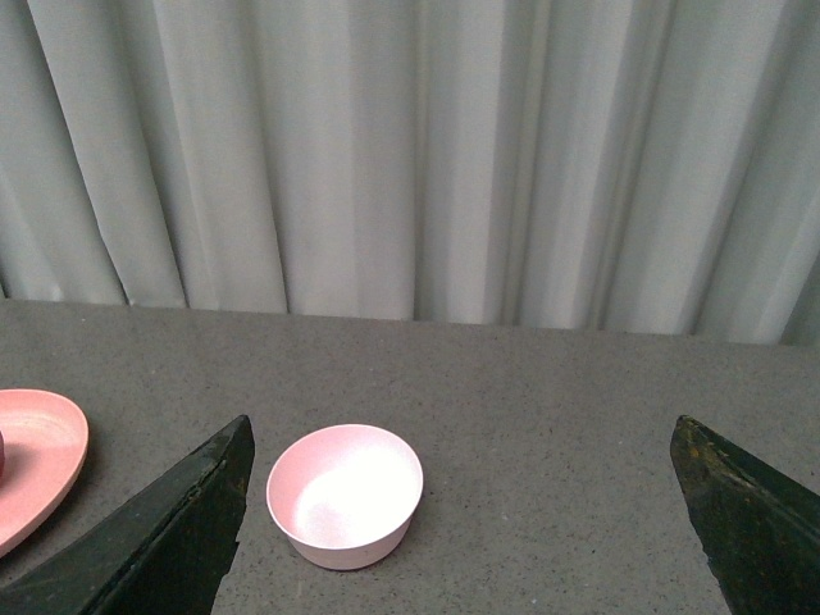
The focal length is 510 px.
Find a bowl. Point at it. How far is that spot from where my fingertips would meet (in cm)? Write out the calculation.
Where the fingertips would meet: pixel (450, 428), depth ≈ 10.0 cm
Bowl: pixel (342, 495), depth ≈ 44.9 cm
Forward = object depth − fingertip depth = 44.9 − 10.0 = 34.9 cm
Right of the fingertips ≈ -6.8 cm
Down from the fingertips ≈ 13.7 cm
Total distance = √(forward² + right² + down²) = √(34.9² + (-6.8)² + 13.7²) = 38.1 cm
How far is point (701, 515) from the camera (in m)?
0.09
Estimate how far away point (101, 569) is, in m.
0.06
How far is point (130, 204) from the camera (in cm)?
61.7
